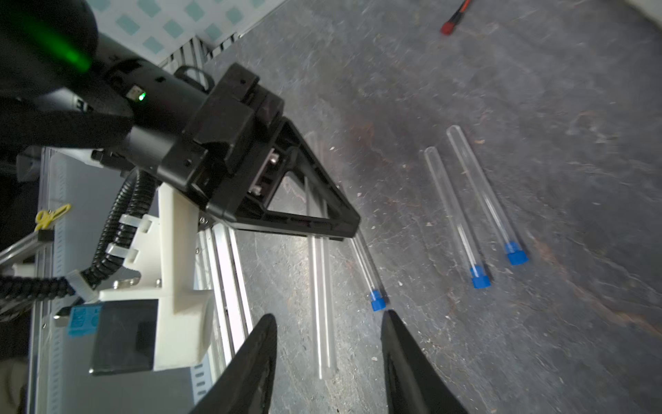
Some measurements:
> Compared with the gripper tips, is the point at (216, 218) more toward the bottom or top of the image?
The point at (216, 218) is nearer the top of the image than the gripper tips.
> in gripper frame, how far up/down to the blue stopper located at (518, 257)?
Move 6.9cm down.
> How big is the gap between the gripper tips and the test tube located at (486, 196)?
Distance from the fingertips to the test tube located at (486, 196): 26.1cm.
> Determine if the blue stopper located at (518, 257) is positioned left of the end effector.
no
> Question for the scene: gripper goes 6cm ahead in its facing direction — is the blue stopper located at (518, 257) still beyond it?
yes
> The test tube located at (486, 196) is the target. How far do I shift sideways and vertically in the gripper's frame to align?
Shift 18.5cm right and 2.8cm down.
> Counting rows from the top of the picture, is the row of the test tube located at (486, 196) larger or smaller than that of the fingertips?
The row number is smaller for the test tube located at (486, 196).
